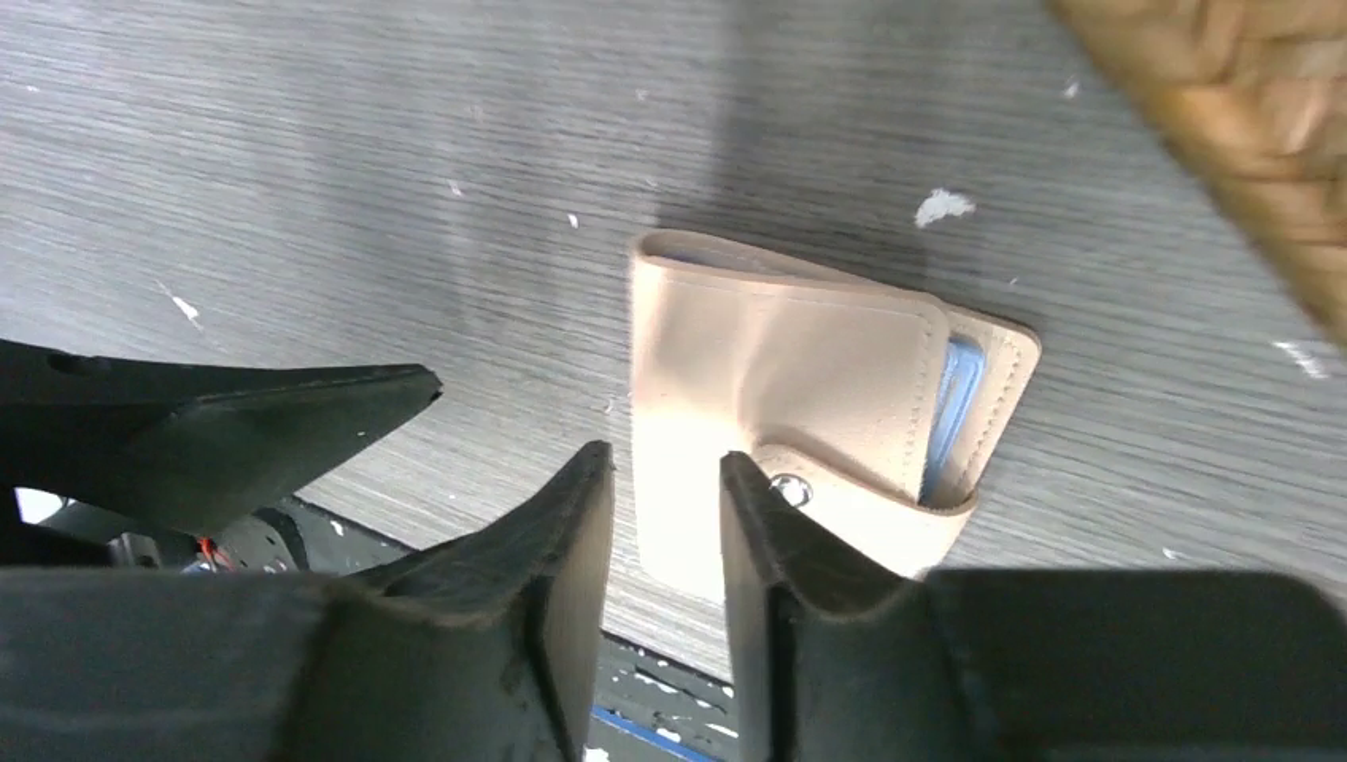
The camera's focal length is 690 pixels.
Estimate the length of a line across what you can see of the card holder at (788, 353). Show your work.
Actual size ≈ 7.7 cm
Edges: (633, 395), (975, 489)
Size in pixels = sqrt((975 - 633)^2 + (489 - 395)^2) = 355 px
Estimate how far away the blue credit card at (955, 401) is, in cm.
14.6
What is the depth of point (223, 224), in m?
0.226
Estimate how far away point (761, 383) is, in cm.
14.1
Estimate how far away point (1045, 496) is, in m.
0.153
